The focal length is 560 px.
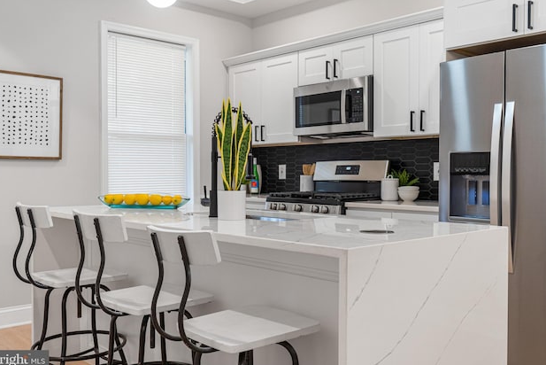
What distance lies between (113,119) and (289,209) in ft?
5.55

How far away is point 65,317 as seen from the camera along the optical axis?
9.19 ft

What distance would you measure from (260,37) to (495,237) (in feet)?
13.2

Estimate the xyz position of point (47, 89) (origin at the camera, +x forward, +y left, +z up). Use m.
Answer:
(4.28, 1.72, 0.71)

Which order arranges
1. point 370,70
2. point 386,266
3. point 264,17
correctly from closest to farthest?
1. point 386,266
2. point 370,70
3. point 264,17

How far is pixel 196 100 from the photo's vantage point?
5.21 metres

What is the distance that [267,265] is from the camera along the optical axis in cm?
223

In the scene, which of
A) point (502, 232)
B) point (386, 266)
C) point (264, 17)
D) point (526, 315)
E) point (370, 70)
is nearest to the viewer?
point (386, 266)

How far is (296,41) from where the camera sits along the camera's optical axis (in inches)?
208

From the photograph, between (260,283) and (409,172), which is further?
(409,172)

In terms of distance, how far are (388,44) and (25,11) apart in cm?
270

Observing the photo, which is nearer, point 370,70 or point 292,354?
point 292,354

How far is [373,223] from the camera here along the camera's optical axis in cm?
233

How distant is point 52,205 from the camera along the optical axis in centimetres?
434

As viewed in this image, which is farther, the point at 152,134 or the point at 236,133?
the point at 152,134

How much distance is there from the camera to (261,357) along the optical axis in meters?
2.28

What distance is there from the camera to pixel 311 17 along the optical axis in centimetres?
516

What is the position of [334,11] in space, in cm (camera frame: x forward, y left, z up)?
(498, -54, 151)

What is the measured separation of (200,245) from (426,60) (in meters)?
2.70

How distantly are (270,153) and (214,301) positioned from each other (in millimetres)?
3193

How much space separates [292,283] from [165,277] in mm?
931

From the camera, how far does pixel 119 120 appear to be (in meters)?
4.79

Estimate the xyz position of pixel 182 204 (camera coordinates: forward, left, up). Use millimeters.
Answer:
(3160, 506, -122)
